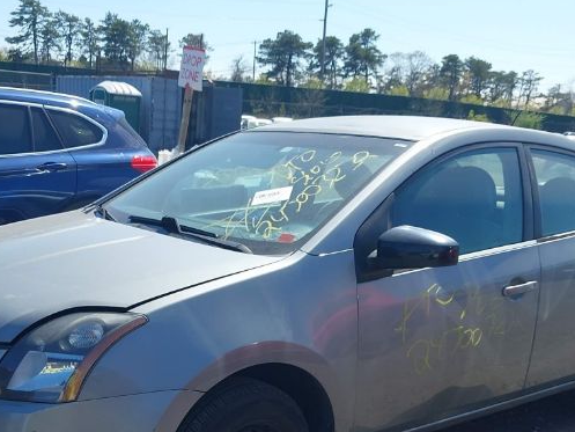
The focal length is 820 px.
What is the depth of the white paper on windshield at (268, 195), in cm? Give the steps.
Edge pixels: (251, 200), (291, 193)
Actual span ≈ 18.7 cm
Apparent span = sqrt((291 - 251)^2 + (200 - 193)^2) = 41 px
Distance from the camera = focal length * actual span / apparent span = 820 * 18.7 / 41 = 374.0 cm
